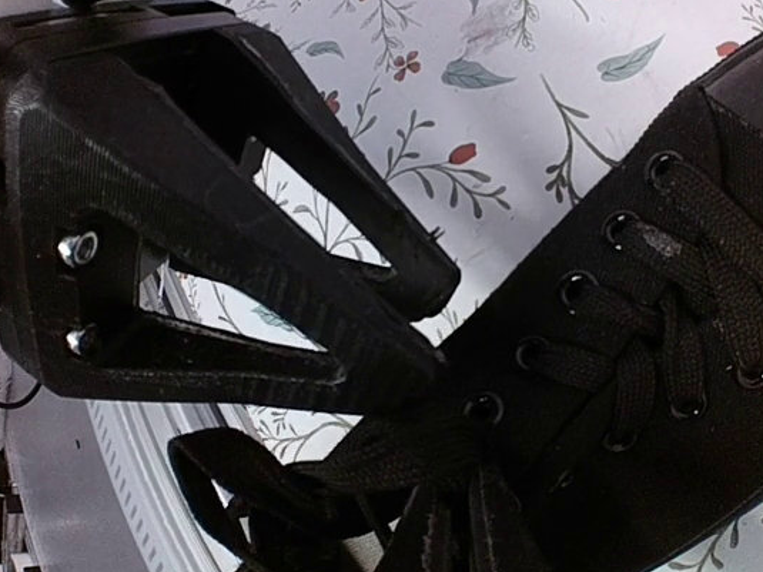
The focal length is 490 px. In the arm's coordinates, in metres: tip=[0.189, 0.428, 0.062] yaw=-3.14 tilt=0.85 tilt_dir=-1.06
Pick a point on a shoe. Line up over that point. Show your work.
Shoe: pixel (702, 328)
Spot straight below the gripper: (543, 444)
Gap right in the image ≈ 0.050 m
Gap up in the image ≈ 0.029 m
Image right, in the arm's axes = (cos(yaw), sin(yaw)) = (cos(-3.14), sin(-3.14)) = (-1.000, -0.002)
Image up, in the arm's axes = (-sin(yaw), cos(yaw)) = (0.002, -1.000)
Move = gap right × image right + gap up × image up = 0.050 × (-1.000, -0.002) + 0.029 × (0.002, -1.000) = (-0.050, -0.029) m
New position = tip + move = (0.189, 0.428) + (-0.050, -0.029) = (0.139, 0.399) m
Distance to move = √((-0.050)² + (-0.029)²) = 0.058 m
Lined up already (within 0.02 m)? 0.058 ≥ 0.02, so no
